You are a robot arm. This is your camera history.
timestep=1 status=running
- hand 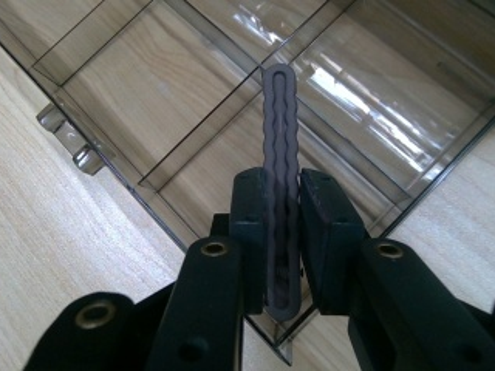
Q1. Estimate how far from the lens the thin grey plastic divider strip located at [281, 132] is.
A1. Roughly 9.6 cm

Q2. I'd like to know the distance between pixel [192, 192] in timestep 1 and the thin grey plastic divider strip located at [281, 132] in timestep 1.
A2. Roughly 5.9 cm

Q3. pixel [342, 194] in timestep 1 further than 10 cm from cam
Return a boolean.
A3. False

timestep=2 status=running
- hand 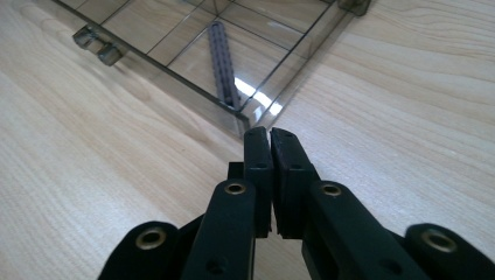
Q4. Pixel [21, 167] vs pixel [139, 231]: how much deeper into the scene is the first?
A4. Roughly 8.4 cm

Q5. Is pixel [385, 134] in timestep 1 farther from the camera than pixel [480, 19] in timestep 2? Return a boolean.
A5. False

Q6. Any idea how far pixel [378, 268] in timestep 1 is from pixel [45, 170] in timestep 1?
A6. Roughly 14.6 cm

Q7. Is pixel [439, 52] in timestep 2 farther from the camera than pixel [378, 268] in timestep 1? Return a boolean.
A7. True

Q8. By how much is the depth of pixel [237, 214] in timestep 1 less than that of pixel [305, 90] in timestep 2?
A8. 7.1 cm

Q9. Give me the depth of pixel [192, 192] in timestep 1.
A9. Roughly 14.1 cm

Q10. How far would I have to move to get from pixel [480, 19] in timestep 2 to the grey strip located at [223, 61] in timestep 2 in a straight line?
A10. Roughly 16.6 cm

